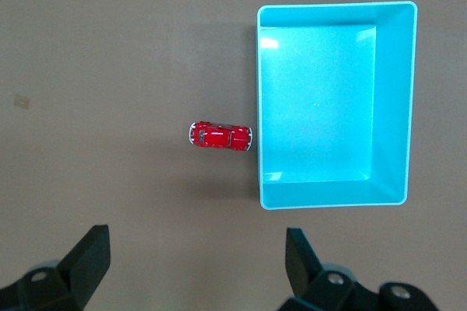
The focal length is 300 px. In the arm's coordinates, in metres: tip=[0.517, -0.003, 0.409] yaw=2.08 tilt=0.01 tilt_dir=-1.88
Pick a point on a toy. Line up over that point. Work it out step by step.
Toy: pixel (220, 136)
Spot straight below the gripper: (214, 137)
Gap right in the image ~ 0.010 m
Gap up in the image ~ 0.001 m
Image right, in the arm's axes = (cos(yaw), sin(yaw)) = (cos(2.08), sin(2.08)) = (-0.487, 0.873)
Image up, in the arm's axes = (-sin(yaw), cos(yaw)) = (-0.873, -0.487)
Move = gap right * image right + gap up * image up = 0.010 * (-0.487, 0.873) + 0.001 * (-0.873, -0.487) = (-0.006, 0.008) m
Goal = tip + move = (0.517, -0.003) + (-0.006, 0.008) = (0.511, 0.005) m
Distance to move = sqrt((-0.006)**2 + 0.008**2) = 0.010 m
Already lined up (within 0.02 m)? 0.010 < 0.02, so yes
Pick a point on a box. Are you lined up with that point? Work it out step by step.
Box: pixel (334, 203)
Spot straight below the gripper: (214, 137)
Gap right in the image ~ 0.199 m
Gap up in the image ~ -0.107 m
Image right, in the arm's axes = (cos(yaw), sin(yaw)) = (cos(2.08), sin(2.08)) = (-0.487, 0.873)
Image up, in the arm's axes = (-sin(yaw), cos(yaw)) = (-0.873, -0.487)
Move = gap right * image right + gap up * image up = 0.199 * (-0.487, 0.873) + (-0.107) * (-0.873, -0.487) = (-0.004, 0.226) m
Goal = tip + move = (0.517, -0.003) + (-0.004, 0.226) = (0.513, 0.223) m
Distance to move = sqrt((-0.004)**2 + 0.226**2) = 0.226 m
Lined up (within 0.02 m)? 0.226 >= 0.02, so no
